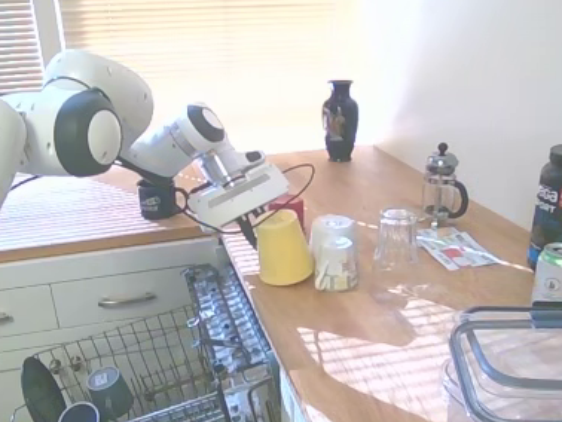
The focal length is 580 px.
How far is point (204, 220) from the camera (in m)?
1.141
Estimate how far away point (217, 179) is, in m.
1.149
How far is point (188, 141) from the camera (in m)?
1.075
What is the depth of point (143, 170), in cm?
109.2
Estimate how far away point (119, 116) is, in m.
0.870
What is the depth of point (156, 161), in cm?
110.0
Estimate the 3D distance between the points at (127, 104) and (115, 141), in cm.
7.9
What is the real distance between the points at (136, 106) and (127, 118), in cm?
2.4
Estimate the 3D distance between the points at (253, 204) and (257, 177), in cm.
5.9
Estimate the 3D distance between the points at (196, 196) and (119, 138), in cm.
28.0
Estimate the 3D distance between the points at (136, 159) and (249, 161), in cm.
23.4
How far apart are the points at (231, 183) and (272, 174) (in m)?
0.091
